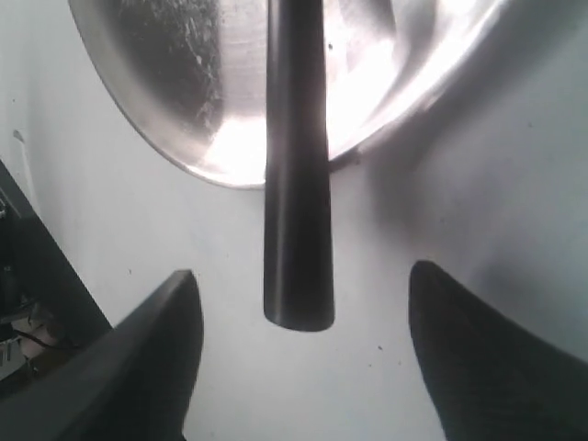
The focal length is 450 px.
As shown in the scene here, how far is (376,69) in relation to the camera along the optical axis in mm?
139

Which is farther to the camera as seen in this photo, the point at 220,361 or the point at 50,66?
the point at 50,66

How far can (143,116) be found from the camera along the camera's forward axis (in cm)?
20.6

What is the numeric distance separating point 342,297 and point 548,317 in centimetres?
7.0

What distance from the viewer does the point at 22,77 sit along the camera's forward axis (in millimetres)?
399

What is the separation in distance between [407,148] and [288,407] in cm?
13.0

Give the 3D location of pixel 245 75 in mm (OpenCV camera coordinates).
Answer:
(-18, -48, 177)

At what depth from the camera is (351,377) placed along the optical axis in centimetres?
17.5

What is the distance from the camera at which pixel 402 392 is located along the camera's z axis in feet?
0.522

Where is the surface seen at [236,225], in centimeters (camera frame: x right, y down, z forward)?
(-2.6, 1.2, 21.3)

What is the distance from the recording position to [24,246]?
0.454 meters

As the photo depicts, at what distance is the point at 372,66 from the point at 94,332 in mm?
330

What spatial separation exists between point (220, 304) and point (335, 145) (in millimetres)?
124

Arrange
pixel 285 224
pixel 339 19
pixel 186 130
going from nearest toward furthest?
pixel 285 224, pixel 339 19, pixel 186 130

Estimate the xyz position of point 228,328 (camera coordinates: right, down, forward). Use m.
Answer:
(-0.033, 0.065, 0.230)

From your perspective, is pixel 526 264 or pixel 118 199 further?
pixel 118 199

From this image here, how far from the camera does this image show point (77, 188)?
1.139 ft

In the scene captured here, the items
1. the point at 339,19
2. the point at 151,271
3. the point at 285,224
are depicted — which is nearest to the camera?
the point at 285,224

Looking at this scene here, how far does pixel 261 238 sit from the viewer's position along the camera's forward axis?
7.93 inches

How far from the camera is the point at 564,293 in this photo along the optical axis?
0.121 meters

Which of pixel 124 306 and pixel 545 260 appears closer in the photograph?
pixel 545 260

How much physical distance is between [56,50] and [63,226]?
14.2 centimetres
